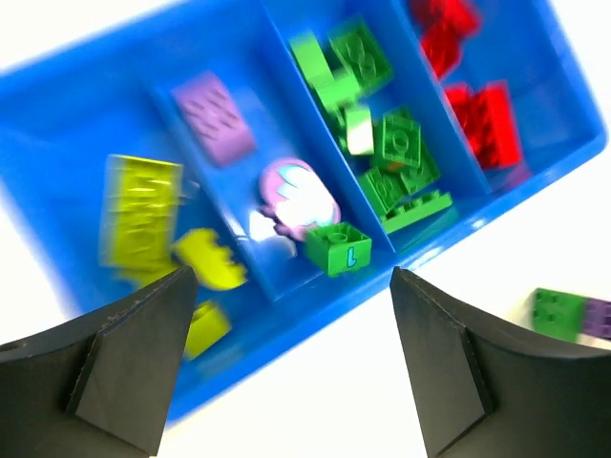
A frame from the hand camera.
how far away is the purple brick at 204,100 from the camera in this shot
Options: 16.2cm | 40.5cm | 64.0cm | 25.7cm
25.7cm

Edge to edge, how wide is the purple brick at 204,100?
Options: 2.1cm | 3.3cm
3.3cm

Determine the length of the purple brick at 204,100.
Options: 14.4cm | 22.2cm | 6.1cm | 9.4cm
6.1cm

